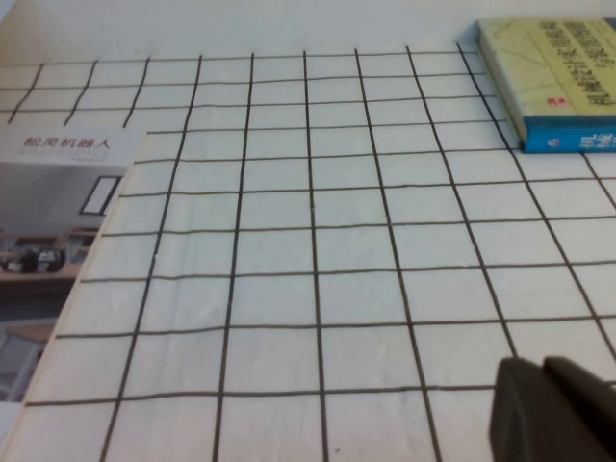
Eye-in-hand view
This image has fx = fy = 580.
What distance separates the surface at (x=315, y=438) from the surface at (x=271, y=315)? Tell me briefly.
Somewhere around 7.6cm.

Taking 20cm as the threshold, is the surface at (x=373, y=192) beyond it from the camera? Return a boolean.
True

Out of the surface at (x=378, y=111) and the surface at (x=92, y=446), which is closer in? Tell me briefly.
Going with the surface at (x=92, y=446).

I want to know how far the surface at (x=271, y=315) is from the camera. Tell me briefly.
About 31.9cm from the camera.

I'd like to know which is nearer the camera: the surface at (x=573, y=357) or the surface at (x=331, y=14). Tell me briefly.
The surface at (x=573, y=357), it seems.

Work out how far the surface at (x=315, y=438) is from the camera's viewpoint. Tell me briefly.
The camera is 26.5cm from the surface at (x=315, y=438).

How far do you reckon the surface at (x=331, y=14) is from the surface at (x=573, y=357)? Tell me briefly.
That's roughly 37.4cm.

